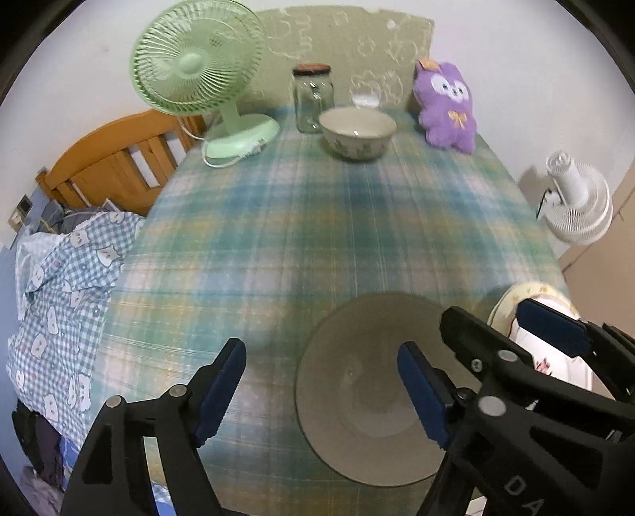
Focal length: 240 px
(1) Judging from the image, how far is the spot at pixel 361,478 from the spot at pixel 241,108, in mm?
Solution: 690
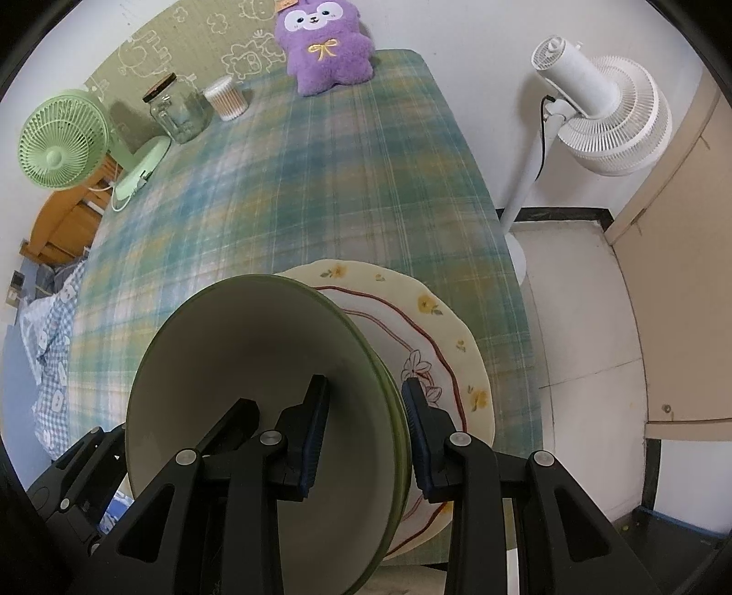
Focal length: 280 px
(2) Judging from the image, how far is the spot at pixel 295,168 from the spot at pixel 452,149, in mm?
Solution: 174
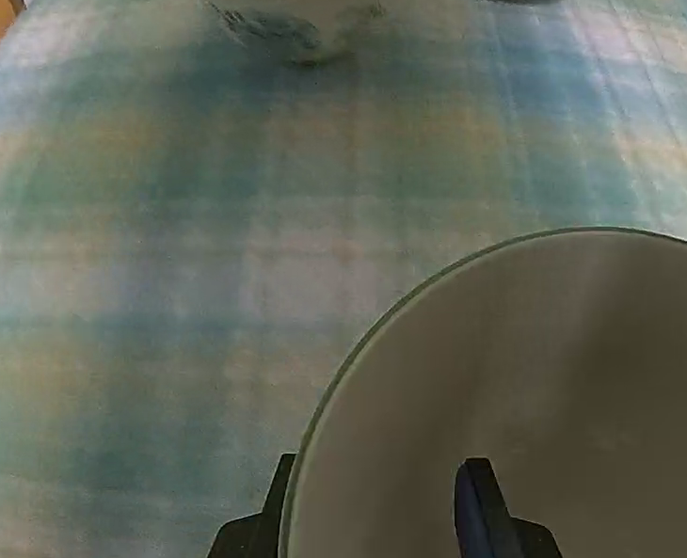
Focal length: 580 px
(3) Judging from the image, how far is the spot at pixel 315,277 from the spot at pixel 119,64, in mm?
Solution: 194
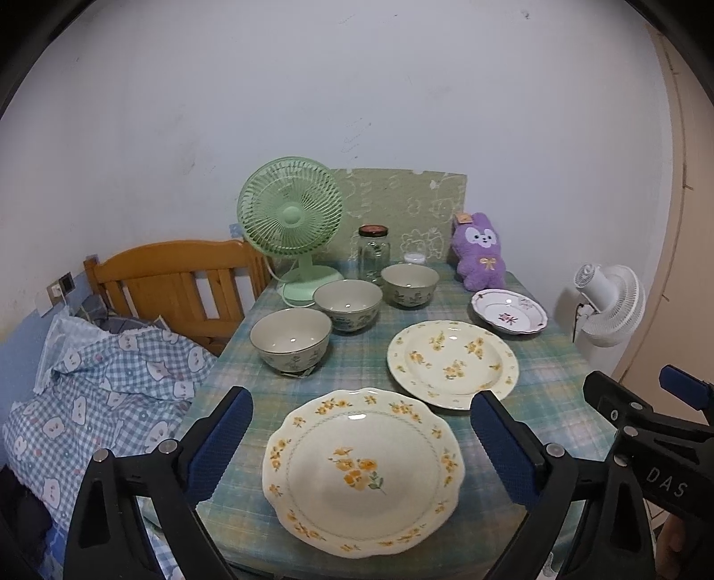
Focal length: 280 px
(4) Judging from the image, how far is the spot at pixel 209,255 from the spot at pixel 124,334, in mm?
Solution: 441
